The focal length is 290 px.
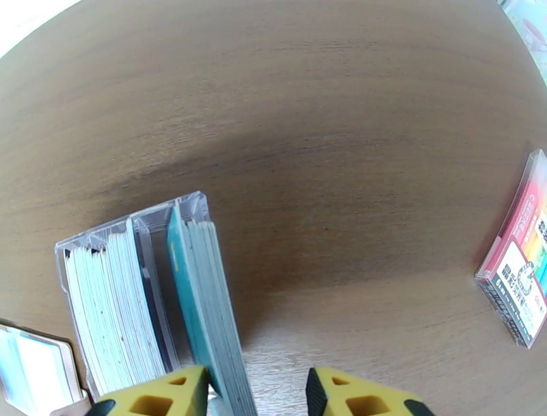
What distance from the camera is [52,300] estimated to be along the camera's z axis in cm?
17.2

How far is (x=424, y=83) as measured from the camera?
16.9 cm

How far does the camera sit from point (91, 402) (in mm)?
165

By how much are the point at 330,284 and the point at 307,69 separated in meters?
0.141

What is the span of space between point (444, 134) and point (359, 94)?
0.068 metres

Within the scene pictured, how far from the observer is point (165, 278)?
167 mm

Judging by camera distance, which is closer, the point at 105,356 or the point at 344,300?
the point at 105,356

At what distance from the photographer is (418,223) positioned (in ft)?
0.536

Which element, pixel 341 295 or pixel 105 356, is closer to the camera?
pixel 105 356

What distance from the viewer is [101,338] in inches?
4.21

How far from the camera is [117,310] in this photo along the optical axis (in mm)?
106

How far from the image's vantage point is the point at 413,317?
0.159m

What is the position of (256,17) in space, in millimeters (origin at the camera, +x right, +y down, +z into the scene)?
(-10, -163, 179)

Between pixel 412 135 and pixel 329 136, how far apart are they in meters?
0.058

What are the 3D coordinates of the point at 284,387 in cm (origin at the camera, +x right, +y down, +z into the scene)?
(0.9, 10.1, 16.1)

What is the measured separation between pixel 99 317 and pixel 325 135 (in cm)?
16.0

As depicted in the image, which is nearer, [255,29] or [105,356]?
[105,356]

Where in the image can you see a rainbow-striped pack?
[524,273]
